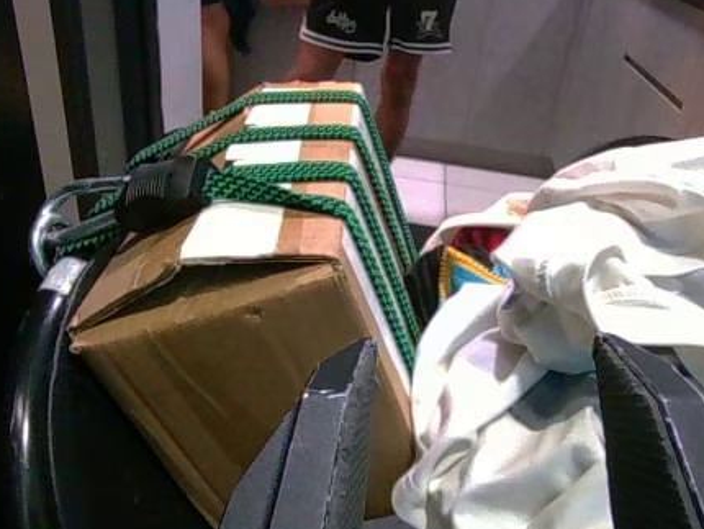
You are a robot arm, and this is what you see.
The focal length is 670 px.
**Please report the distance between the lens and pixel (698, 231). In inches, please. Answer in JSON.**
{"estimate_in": 9.9}

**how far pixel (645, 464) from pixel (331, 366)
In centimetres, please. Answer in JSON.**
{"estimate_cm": 4.5}

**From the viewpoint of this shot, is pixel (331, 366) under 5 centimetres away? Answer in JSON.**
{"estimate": false}

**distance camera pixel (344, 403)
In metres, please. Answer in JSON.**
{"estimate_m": 0.087}

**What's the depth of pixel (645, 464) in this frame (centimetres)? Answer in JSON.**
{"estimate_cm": 8.1}

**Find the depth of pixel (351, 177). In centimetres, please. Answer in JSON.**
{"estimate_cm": 29.5}

